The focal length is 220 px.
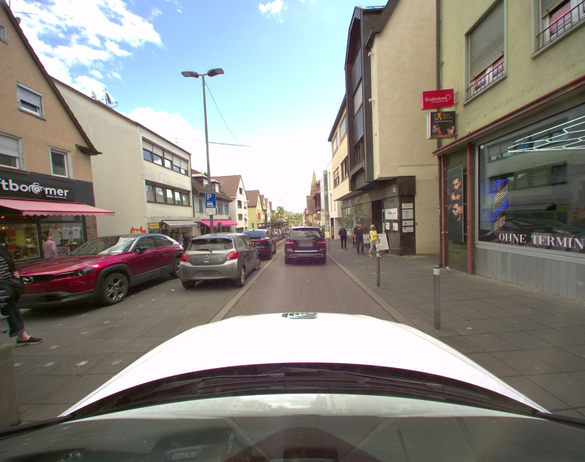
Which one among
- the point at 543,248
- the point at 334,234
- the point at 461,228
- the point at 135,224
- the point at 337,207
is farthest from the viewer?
the point at 334,234

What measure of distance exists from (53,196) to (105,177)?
7.82 meters

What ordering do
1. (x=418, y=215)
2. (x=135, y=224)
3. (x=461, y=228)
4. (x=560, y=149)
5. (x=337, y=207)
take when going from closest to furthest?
(x=461, y=228) → (x=560, y=149) → (x=418, y=215) → (x=135, y=224) → (x=337, y=207)

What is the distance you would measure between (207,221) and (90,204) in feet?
49.7

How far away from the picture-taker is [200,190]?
26829 millimetres

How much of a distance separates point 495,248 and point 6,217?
18705 millimetres

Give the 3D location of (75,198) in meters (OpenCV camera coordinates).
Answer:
(-12.19, -1.68, 12.06)

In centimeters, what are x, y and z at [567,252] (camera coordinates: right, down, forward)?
(475, 40, 383)

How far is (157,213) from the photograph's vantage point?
19.2 m

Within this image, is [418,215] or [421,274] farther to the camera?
[418,215]

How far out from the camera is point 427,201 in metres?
10.2

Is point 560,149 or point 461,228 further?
point 560,149

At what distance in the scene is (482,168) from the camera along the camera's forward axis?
5712mm

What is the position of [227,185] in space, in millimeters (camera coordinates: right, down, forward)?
(-13598, -8591, 43245)

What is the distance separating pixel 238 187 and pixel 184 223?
950 inches

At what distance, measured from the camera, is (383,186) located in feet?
37.8

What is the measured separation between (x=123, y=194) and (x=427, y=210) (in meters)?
21.4

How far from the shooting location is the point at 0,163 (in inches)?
365

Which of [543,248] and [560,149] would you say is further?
[560,149]

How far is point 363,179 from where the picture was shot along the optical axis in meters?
12.5

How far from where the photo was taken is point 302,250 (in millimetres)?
9240

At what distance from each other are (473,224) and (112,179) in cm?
2304

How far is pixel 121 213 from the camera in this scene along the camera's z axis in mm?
17687
